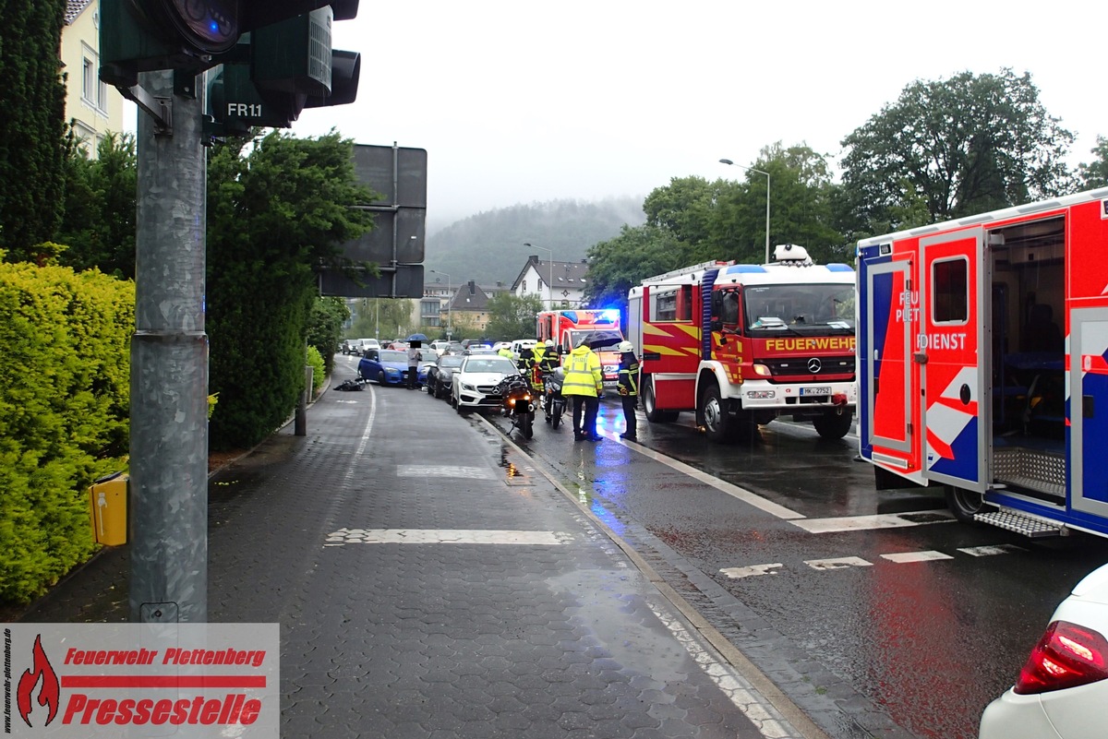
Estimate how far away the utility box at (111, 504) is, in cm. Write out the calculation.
Edge pixels: (111, 474), (109, 547)
Actual size ≈ 25.7 cm
Size in the image = sqrt((111 - 109)^2 + (547 - 474)^2) = 73 px
Focal length ≈ 910 px
Depth = focal length * actual size / size in the image = 910 * 25.7 / 73 = 320.4 cm
